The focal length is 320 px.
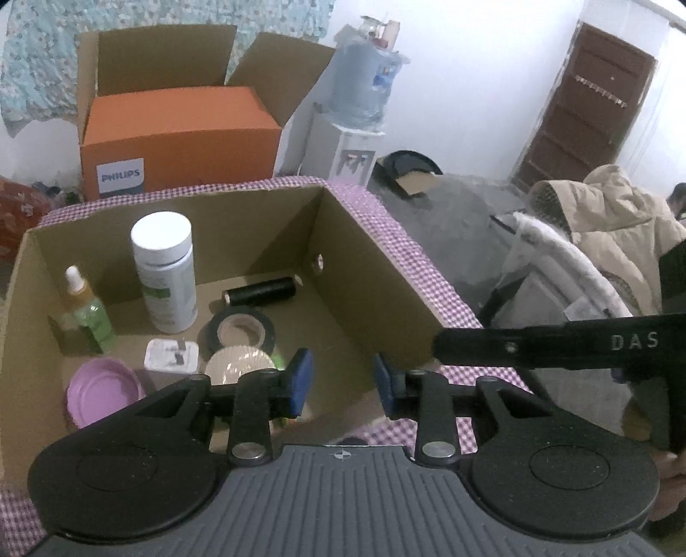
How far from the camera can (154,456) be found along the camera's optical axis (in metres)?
0.052

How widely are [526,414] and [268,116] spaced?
0.700m

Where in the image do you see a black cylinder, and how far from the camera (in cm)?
(260, 291), 31.2 cm

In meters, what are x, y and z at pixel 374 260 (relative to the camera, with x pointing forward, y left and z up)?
(0.271, -0.025, 0.018)

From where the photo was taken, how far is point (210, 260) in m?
0.306

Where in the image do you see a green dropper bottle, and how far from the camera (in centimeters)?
(88, 313), 19.4 centimeters

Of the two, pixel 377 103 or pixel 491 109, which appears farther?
pixel 491 109

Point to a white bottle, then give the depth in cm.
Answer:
(165,274), 21.7 cm

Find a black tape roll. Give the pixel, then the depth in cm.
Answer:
(240, 330), 29.1 cm

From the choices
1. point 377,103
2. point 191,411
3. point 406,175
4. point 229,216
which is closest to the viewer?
point 191,411

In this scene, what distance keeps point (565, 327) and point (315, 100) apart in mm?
1484

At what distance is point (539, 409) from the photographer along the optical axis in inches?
2.84

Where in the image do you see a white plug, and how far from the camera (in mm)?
(172,354), 207 mm

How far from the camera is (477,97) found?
1738mm

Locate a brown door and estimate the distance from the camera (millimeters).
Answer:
[583,107], 1809 millimeters

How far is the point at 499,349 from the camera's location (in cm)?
11.9

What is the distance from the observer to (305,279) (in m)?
0.366

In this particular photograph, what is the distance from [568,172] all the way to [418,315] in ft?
9.135

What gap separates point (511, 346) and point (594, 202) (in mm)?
719

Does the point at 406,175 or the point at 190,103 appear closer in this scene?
the point at 190,103

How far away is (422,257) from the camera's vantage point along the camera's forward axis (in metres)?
0.462

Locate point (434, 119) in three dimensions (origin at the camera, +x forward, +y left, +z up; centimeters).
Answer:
(172.8, -54.8, 99.4)

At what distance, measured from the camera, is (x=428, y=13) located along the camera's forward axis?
1.160m
